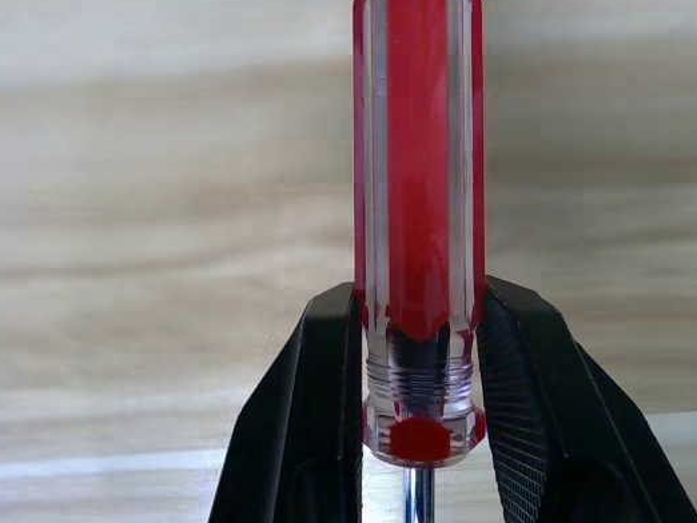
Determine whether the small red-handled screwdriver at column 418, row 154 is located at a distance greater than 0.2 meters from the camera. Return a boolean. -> false
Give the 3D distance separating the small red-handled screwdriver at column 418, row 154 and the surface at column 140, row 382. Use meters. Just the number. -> 0.127
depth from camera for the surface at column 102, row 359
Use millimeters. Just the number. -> 169
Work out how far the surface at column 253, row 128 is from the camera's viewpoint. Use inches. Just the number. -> 6.7
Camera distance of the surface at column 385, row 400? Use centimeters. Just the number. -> 9.3
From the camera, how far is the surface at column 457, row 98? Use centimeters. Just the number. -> 8.3
